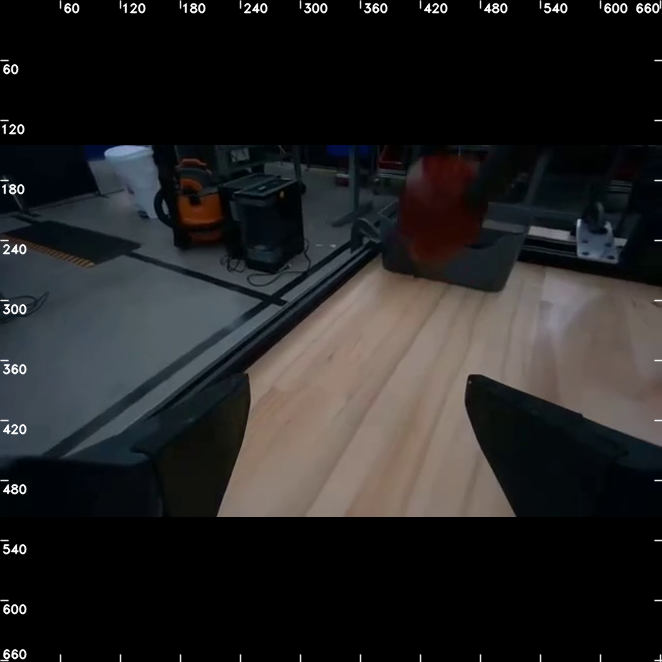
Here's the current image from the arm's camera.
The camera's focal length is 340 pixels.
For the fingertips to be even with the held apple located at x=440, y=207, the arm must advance 18 cm.
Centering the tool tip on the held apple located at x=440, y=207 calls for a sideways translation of 7 cm right.
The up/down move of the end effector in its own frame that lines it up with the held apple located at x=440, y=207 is 6 cm up.
